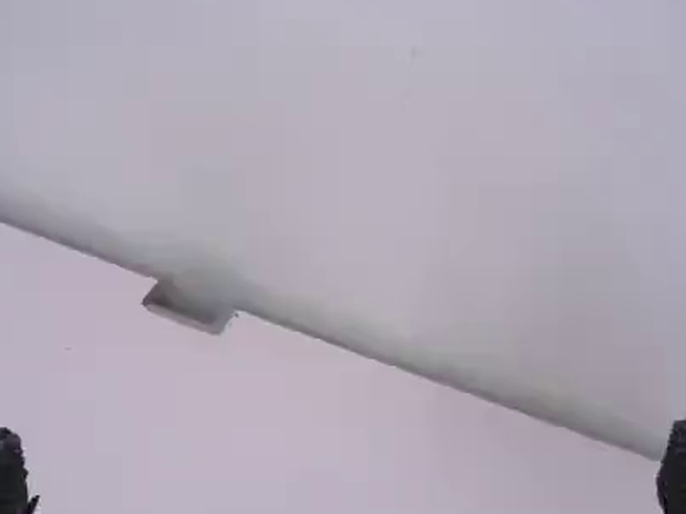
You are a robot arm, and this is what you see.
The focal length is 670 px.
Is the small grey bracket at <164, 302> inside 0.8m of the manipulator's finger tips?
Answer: Yes.
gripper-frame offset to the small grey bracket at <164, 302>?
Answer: Left: 0.140m, down: 0.210m and forward: 0.363m.
